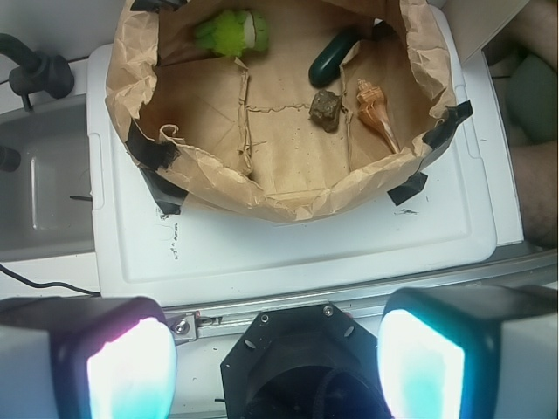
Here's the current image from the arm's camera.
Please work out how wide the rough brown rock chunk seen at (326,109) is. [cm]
2.8 cm.
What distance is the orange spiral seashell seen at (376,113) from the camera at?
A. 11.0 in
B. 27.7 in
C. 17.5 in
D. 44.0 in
A. 11.0 in
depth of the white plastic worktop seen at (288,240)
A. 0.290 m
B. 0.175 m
A. 0.290 m
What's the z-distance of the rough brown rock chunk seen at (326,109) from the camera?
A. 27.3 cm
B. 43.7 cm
A. 27.3 cm
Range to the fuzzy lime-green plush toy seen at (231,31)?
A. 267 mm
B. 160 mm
A. 267 mm
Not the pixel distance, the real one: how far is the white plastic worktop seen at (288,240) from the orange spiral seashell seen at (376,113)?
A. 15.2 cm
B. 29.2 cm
A. 15.2 cm
